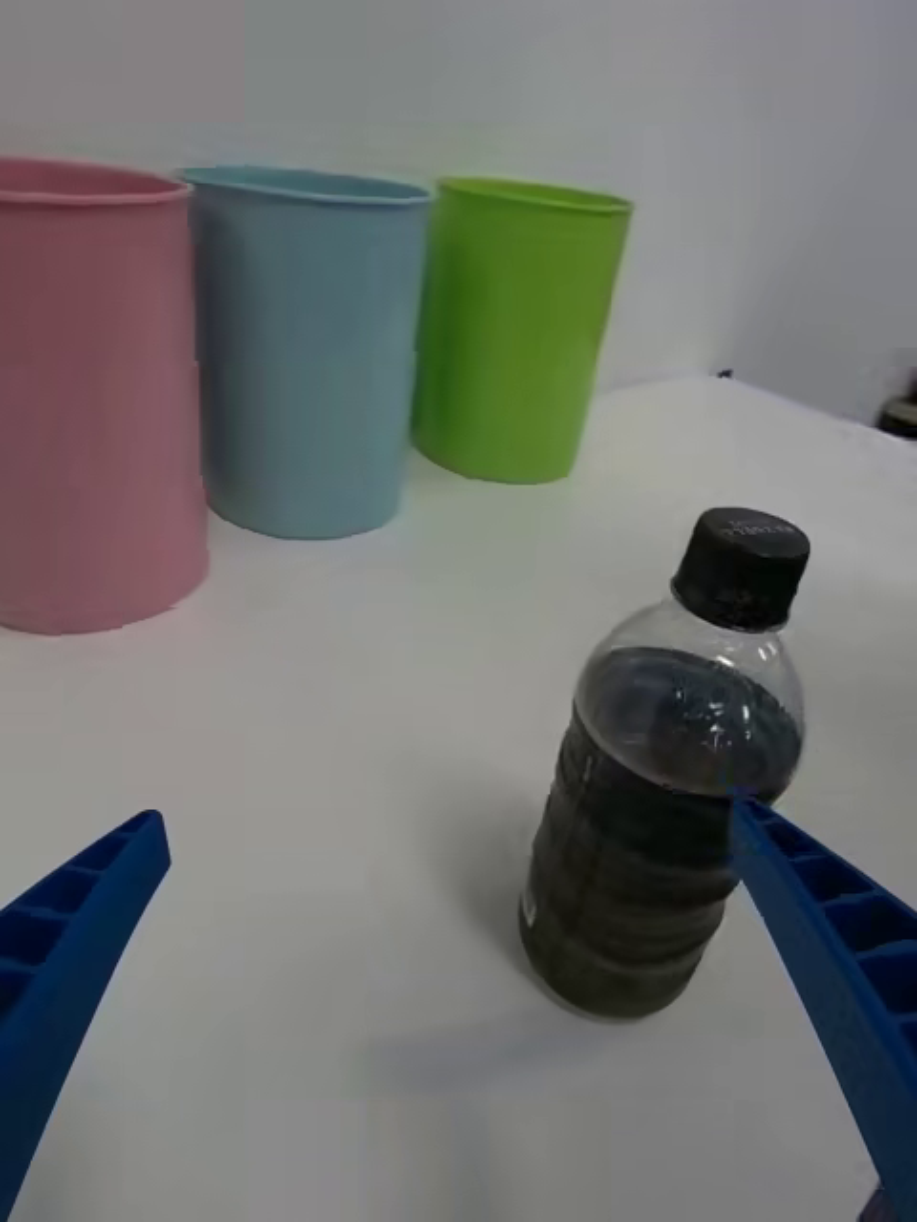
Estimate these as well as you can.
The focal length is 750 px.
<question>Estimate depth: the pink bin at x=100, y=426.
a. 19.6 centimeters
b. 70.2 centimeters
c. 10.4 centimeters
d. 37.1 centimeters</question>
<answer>d</answer>
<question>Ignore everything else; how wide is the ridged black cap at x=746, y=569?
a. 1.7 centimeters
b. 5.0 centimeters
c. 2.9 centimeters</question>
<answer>c</answer>
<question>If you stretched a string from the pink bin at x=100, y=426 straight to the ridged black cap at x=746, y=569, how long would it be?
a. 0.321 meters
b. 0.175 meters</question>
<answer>a</answer>
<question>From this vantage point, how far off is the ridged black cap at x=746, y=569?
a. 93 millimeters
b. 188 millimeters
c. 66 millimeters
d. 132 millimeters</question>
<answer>b</answer>
